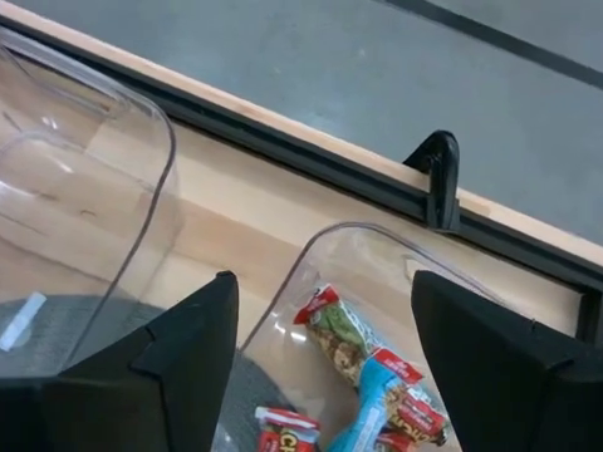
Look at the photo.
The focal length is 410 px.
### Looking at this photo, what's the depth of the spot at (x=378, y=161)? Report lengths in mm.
323

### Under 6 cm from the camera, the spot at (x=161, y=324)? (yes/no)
No.

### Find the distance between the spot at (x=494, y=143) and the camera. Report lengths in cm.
133.2

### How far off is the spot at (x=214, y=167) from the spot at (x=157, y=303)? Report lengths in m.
0.108

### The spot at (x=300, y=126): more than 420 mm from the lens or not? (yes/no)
No.

